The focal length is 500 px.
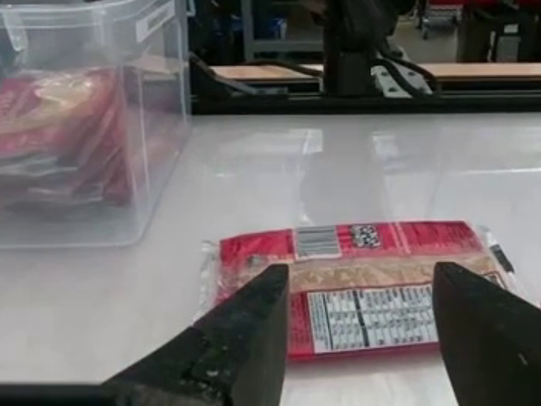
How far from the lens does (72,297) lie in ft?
0.937

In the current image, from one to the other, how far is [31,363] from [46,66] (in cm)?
14.4

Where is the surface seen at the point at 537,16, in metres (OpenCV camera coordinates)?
(1.389, -0.975, 2.440)

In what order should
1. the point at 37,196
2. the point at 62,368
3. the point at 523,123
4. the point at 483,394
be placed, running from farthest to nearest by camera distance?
the point at 523,123 → the point at 37,196 → the point at 62,368 → the point at 483,394

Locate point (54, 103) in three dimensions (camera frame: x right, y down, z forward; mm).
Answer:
(-113, -52, 268)

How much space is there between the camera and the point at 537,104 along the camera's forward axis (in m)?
0.478

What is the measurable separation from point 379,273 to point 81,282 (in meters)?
0.170

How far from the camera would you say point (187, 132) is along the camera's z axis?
0.454m

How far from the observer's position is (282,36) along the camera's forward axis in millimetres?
2728

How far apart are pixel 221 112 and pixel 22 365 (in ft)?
1.038

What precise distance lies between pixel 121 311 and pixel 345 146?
0.242 meters

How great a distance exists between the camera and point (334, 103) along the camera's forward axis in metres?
0.490

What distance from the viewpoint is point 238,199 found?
36.7cm

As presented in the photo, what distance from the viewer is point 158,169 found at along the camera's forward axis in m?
0.362

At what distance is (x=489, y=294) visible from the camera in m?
0.083

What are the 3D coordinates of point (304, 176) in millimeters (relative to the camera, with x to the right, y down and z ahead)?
(27, -21, 391)

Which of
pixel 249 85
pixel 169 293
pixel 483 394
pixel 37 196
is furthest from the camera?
pixel 249 85

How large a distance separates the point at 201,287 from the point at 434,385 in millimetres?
136

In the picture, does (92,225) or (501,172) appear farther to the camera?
(501,172)

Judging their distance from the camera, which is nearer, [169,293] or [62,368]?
[62,368]

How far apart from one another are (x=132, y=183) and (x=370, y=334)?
17.1cm

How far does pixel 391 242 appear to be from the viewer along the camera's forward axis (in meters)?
0.288

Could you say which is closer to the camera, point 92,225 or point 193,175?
point 92,225
